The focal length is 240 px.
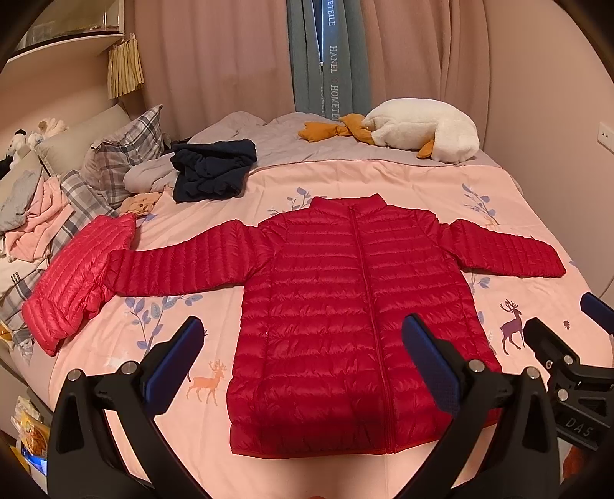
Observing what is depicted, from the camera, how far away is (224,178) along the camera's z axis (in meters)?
0.677

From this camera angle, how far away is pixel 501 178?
2.084 ft

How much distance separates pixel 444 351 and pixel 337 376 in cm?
23.6

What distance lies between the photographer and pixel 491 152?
112.0 cm

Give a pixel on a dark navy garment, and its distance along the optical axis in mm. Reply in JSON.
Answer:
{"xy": [211, 169], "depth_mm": 680}

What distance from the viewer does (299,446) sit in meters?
0.206

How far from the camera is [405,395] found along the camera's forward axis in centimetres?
23.0

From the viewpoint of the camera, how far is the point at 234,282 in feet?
1.428

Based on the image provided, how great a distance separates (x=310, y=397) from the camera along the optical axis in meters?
0.254

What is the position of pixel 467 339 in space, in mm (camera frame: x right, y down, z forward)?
(257, 142, 290)

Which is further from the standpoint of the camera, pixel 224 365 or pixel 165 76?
pixel 165 76

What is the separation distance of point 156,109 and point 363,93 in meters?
1.183

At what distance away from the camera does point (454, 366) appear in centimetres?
6.3

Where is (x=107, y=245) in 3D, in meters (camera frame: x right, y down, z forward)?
(-0.540, -0.013, 0.481)

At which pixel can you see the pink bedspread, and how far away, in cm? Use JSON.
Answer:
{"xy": [345, 180], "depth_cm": 72.2}

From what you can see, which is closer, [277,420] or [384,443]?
[384,443]

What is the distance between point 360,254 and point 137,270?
19.98 inches

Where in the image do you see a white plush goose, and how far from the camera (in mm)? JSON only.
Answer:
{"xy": [418, 128], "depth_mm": 711}

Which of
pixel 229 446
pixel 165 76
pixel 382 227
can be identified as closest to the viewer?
pixel 229 446

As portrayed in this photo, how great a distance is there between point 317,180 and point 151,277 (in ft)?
1.816
